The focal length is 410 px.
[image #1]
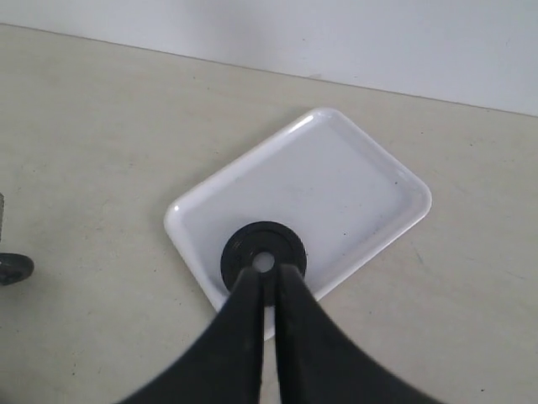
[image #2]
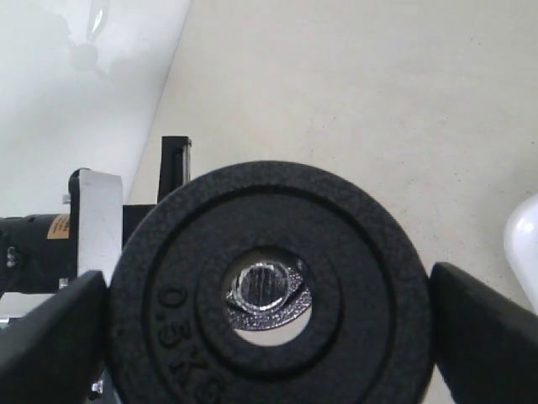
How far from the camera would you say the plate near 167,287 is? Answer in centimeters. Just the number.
11.1
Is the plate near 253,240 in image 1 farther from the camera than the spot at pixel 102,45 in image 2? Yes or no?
No.
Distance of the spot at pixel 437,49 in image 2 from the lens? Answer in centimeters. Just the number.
38.0
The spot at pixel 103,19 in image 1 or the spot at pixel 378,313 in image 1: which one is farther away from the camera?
spot at pixel 103,19 in image 1
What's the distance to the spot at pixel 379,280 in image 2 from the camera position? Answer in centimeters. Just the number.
11.1
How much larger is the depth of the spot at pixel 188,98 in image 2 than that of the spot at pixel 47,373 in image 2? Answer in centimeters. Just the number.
67.1
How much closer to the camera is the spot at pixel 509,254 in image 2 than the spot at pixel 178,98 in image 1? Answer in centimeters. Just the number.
33.6
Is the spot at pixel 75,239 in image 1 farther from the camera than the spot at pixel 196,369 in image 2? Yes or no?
Yes.
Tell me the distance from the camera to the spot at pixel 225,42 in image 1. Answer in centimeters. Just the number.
60.8
